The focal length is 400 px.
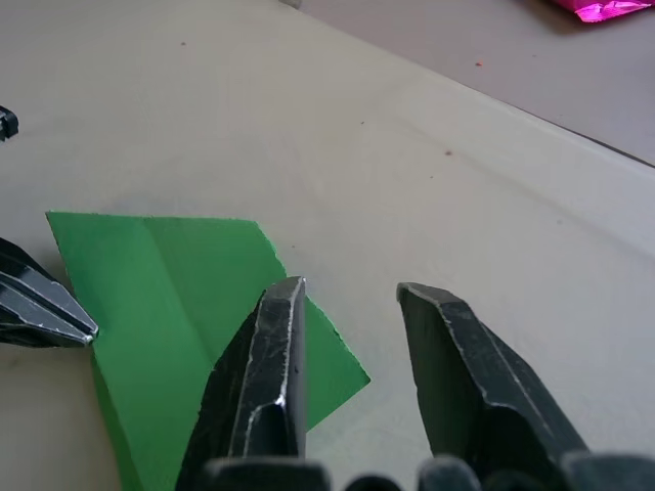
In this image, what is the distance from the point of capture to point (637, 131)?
0.693ft

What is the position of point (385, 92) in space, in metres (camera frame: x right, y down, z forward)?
(0.036, -0.095, 0.250)

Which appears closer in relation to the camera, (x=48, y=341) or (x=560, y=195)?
(x=48, y=341)

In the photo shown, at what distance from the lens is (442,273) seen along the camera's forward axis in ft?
0.58

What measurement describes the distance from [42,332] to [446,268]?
0.519 feet

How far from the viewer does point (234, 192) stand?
0.709ft

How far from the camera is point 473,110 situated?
0.762ft

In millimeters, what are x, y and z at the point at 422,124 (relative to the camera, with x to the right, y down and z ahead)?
(54, -69, 230)

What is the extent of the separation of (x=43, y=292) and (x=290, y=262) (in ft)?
0.32

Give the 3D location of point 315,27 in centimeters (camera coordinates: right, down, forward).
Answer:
(-1.0, -16.8, 30.9)

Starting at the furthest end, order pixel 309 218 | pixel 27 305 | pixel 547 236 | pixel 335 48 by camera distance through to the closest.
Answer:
pixel 335 48
pixel 309 218
pixel 547 236
pixel 27 305

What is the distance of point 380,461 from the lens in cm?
13.5

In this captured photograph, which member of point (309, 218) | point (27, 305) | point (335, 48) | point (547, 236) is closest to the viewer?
point (27, 305)

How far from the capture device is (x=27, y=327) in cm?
13.4

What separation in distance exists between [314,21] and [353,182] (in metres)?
0.18

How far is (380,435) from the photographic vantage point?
14.0cm

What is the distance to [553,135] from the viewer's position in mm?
213

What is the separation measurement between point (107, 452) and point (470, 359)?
0.14m

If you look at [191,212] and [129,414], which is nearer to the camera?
[129,414]

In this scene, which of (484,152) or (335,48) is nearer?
(484,152)

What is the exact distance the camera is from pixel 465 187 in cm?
20.0

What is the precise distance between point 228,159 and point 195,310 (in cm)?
10.1

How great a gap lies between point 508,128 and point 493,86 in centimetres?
4.2
